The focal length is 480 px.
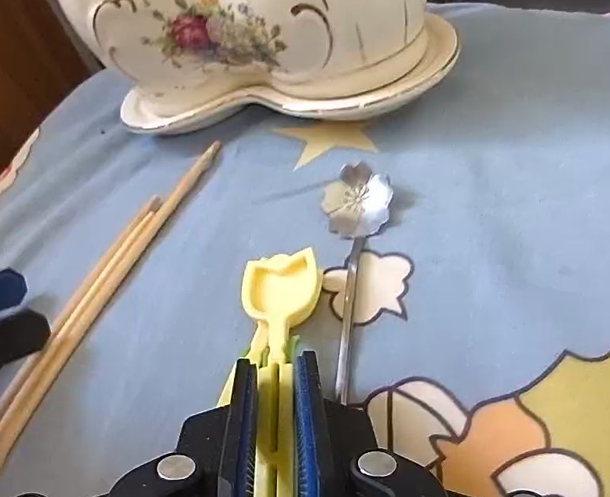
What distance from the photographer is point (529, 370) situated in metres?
0.12

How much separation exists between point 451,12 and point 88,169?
229 mm

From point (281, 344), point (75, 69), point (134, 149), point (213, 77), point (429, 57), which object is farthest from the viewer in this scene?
point (75, 69)

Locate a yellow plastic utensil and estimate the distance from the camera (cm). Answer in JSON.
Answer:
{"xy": [278, 301], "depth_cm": 15.4}

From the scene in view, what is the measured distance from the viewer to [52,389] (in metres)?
0.16

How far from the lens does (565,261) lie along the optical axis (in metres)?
0.14

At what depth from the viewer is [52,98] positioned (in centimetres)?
53.9

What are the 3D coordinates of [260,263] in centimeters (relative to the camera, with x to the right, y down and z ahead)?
(-1.5, 0.5, 16.3)

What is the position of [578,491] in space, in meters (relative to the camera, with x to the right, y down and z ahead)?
(0.068, 0.058, 0.094)

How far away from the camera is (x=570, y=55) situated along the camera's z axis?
0.655ft

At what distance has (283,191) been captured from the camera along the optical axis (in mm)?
199

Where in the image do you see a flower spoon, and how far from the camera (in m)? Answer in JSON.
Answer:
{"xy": [356, 206], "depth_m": 0.174}

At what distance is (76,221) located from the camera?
0.23 m

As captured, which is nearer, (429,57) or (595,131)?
(595,131)

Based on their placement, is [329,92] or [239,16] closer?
[239,16]

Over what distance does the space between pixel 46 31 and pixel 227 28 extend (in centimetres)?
48.0

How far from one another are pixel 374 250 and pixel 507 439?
0.258 ft

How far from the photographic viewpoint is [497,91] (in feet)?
0.65

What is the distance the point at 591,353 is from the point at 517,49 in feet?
0.53
